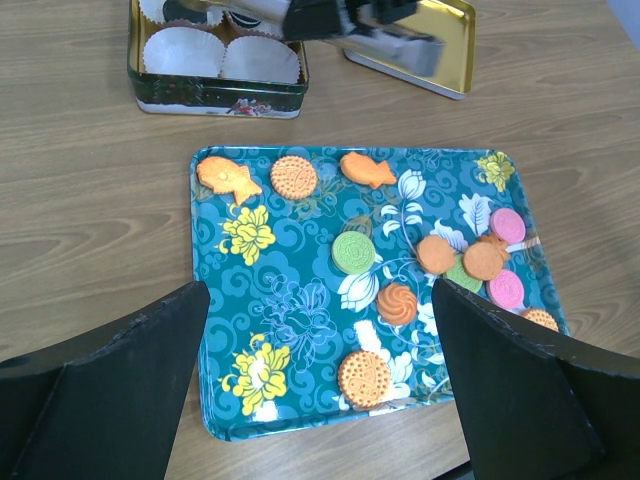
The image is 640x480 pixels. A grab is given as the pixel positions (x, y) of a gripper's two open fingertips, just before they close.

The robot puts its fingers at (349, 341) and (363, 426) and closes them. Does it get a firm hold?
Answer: Yes

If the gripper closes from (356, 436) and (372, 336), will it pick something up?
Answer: Yes

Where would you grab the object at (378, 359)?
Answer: [[325, 354], [336, 434]]

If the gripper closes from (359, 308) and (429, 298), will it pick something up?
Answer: Yes

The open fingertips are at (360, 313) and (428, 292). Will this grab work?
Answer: Yes

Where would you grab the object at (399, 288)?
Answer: [[381, 274], [411, 335]]

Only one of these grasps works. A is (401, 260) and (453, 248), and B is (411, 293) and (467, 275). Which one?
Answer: A

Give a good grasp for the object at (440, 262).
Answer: [[403, 268], [453, 244]]

